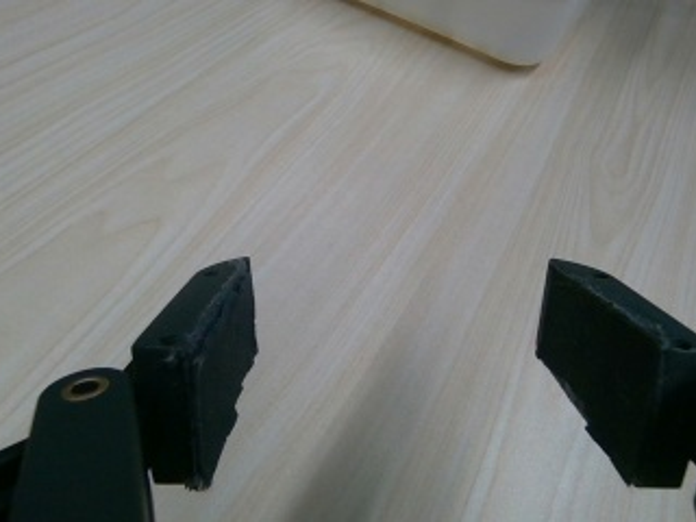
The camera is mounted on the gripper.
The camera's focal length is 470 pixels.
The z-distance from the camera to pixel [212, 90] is 250 millimetres.
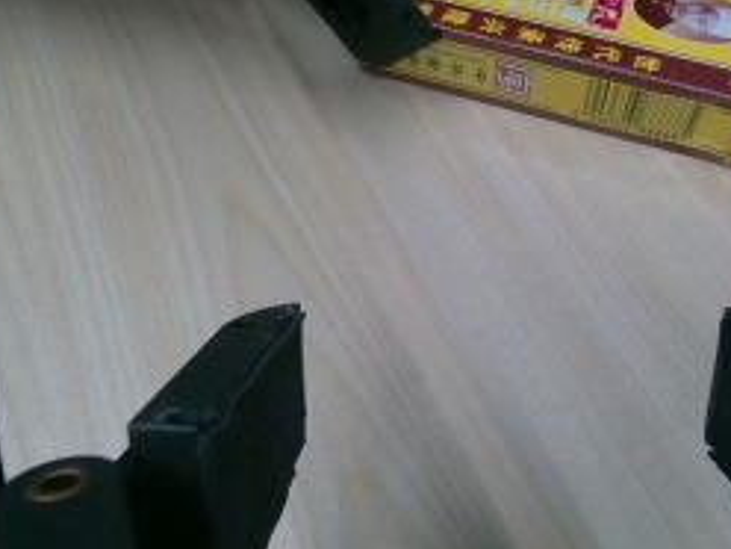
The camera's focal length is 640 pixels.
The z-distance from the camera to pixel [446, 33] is 181 millimetres.
